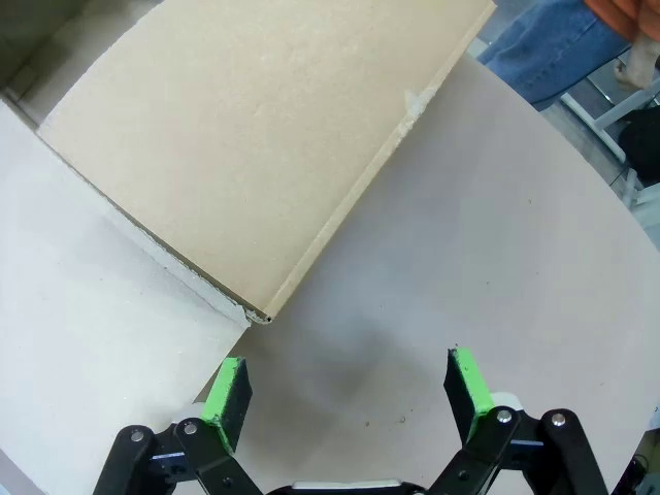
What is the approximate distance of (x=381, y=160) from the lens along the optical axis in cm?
15.7

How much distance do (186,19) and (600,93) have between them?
203.8 centimetres

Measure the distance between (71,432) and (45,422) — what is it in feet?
0.046

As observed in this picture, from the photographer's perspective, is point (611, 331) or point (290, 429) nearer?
point (290, 429)

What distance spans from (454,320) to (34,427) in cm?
26.6

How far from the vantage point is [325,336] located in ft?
0.814

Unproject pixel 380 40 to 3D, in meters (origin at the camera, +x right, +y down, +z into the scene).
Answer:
(0.023, -0.101, 0.155)

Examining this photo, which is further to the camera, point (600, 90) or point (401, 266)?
point (600, 90)

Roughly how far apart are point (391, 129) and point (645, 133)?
73.98 inches

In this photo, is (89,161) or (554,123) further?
(554,123)

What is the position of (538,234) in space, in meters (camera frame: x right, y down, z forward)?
(0.176, -0.018, 0.283)

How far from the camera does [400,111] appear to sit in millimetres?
160

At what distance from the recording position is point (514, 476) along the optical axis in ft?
0.816

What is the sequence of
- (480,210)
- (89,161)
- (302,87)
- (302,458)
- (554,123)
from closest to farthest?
(89,161)
(302,87)
(302,458)
(480,210)
(554,123)

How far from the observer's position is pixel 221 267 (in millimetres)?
131

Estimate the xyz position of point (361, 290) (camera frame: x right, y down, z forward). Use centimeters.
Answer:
(2.1, 2.4, 25.6)

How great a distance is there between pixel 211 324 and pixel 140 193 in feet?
0.190

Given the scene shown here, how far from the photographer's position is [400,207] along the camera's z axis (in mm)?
269

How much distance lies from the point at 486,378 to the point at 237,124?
0.804 ft

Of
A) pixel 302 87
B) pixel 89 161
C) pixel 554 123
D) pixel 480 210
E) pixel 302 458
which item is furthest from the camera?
pixel 554 123

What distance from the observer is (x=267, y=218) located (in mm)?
138

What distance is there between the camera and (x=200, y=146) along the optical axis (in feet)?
0.420

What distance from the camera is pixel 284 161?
0.140m
